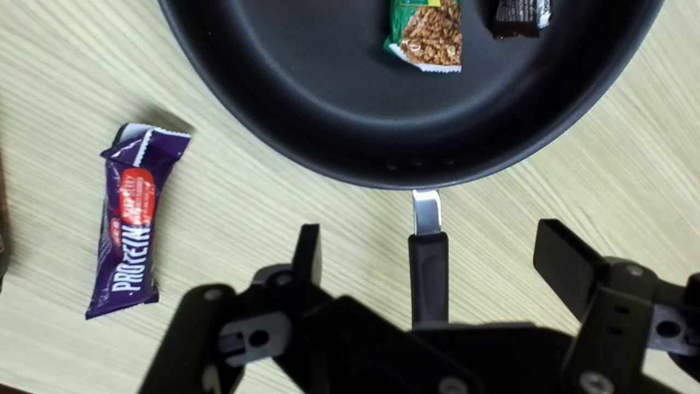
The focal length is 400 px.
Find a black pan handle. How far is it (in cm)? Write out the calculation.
Location: (429, 279)
Edges: (409, 259), (448, 259)
Size in pixels = 448 - 409 = 39 px
Physical size ~ 2.5 cm
Depth = focal length * physical size / size in pixels = 400 * 2.5 / 39 = 25.6 cm
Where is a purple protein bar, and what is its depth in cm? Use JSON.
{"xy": [134, 224], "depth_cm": 25.4}
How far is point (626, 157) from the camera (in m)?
0.342
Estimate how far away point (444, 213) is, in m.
0.333
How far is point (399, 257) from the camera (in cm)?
34.4
